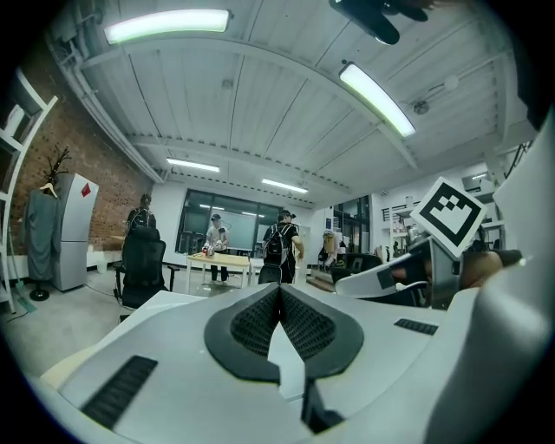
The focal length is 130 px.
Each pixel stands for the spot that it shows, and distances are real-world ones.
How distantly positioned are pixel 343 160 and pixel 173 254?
5120mm

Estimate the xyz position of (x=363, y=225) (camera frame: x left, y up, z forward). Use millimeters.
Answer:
(-4073, -289, 5542)

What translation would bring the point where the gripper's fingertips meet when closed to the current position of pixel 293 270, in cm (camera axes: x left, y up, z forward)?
(-20.0, -61.9, 153.1)

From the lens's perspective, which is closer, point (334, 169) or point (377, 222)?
point (334, 169)

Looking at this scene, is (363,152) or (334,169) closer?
(363,152)

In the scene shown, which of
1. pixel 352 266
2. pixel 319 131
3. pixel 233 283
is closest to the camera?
pixel 352 266

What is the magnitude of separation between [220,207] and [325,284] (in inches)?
161.41

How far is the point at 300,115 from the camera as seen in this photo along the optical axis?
157.8 centimetres

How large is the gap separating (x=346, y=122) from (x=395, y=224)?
1941 millimetres

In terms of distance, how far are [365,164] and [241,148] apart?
8.535 feet

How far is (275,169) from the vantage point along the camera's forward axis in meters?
2.717

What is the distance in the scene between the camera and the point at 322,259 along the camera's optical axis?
4623mm

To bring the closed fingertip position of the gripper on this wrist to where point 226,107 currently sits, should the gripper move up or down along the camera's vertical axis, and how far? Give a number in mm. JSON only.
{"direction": "up", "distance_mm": 1655}

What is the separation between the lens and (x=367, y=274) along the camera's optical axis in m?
0.119

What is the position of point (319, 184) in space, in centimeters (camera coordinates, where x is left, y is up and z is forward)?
(-104.6, 86.7, 312.6)

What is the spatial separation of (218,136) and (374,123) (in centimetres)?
247.8

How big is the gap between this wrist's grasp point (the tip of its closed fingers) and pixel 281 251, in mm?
1511

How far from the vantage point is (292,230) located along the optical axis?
5.560 feet

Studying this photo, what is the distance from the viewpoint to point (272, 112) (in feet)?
5.135

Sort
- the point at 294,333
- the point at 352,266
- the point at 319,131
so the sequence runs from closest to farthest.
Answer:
the point at 294,333 < the point at 352,266 < the point at 319,131

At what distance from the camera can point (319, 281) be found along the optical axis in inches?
149.30

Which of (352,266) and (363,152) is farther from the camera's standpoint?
(363,152)

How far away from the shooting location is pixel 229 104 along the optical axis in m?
1.422

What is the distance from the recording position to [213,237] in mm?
2865

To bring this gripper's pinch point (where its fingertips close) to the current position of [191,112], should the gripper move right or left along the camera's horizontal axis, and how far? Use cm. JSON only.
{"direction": "left", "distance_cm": 134.6}

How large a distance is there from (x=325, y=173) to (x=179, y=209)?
4327 mm

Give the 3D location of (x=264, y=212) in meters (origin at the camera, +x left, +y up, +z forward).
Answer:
(0.466, 0.223, 4.771)
